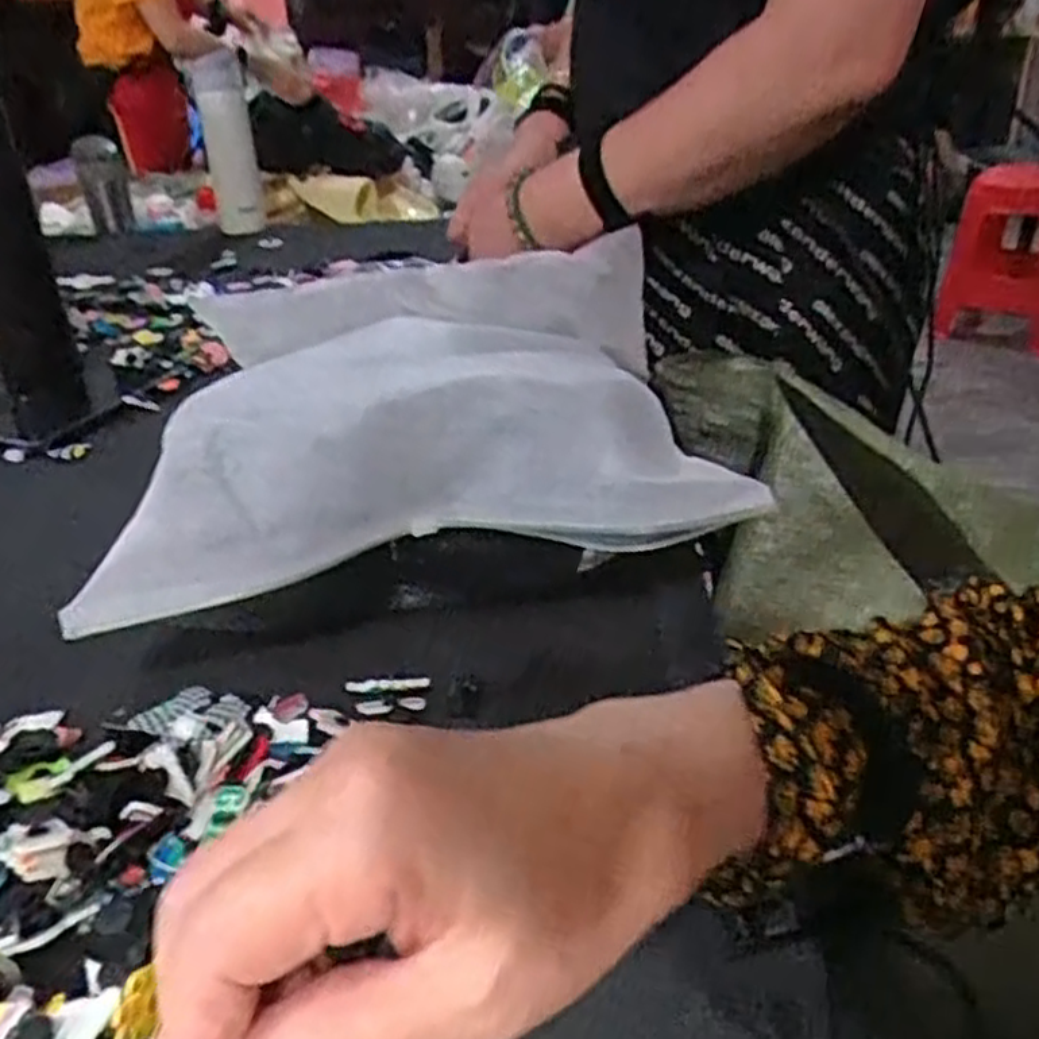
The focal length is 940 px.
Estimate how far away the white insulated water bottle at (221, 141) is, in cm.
139.7
